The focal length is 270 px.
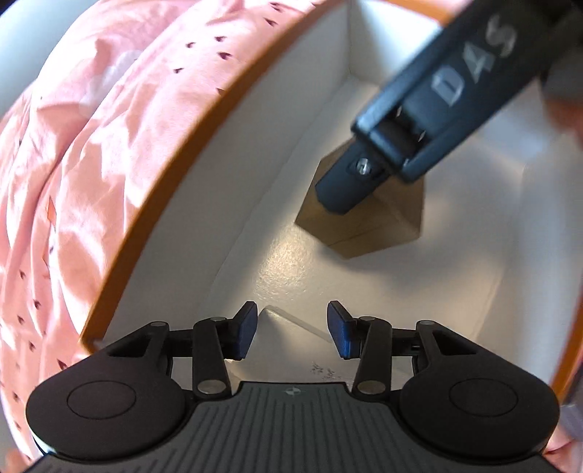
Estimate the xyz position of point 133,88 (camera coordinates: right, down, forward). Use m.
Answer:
(-0.212, -0.207, 0.274)

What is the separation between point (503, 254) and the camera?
17.5 centimetres

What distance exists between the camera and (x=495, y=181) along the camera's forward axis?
0.19 meters

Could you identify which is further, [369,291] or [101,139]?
[101,139]

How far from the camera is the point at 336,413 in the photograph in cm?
5.2

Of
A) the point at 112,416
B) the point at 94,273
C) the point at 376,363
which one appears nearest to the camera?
the point at 112,416

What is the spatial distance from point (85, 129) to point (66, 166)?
0.09m

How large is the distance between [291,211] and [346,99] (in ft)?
0.42

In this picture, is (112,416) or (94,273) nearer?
(112,416)

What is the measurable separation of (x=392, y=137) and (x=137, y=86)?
0.35 meters

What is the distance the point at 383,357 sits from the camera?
0.07 meters

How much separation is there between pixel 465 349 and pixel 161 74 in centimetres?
39.3

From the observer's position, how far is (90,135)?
0.975ft

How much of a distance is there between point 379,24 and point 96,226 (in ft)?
1.18

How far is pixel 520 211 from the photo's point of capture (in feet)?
0.58

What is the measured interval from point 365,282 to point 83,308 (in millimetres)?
274

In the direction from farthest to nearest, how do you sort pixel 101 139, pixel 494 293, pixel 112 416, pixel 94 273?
pixel 101 139, pixel 94 273, pixel 494 293, pixel 112 416

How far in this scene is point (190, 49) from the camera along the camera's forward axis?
265 millimetres

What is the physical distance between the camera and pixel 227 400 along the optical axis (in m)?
0.06

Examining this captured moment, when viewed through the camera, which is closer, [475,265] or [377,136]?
[377,136]

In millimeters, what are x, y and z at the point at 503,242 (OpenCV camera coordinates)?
(178, -1, 178)

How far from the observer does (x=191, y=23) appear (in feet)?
0.91

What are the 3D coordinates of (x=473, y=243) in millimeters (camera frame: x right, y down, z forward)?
(147, 1, 185)
